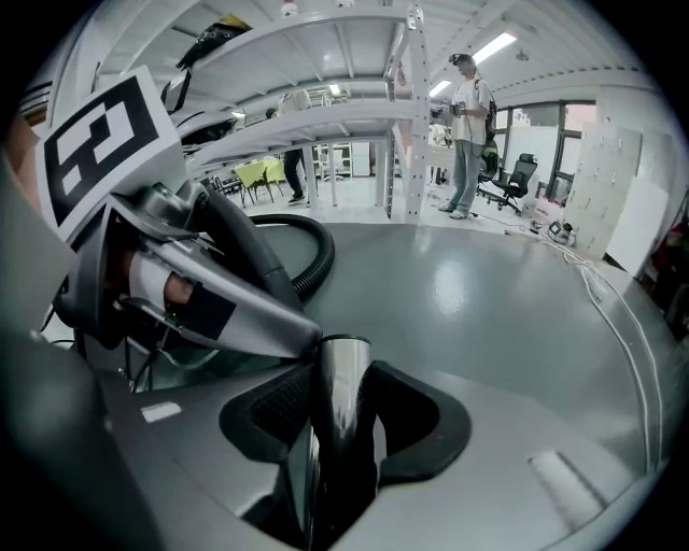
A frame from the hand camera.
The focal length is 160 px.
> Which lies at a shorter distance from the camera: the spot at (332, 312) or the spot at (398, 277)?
the spot at (332, 312)
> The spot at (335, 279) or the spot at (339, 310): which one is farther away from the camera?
the spot at (335, 279)
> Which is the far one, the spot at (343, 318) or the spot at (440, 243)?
the spot at (440, 243)
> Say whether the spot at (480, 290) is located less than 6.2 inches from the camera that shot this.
no
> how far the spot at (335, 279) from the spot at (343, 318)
3.7 inches
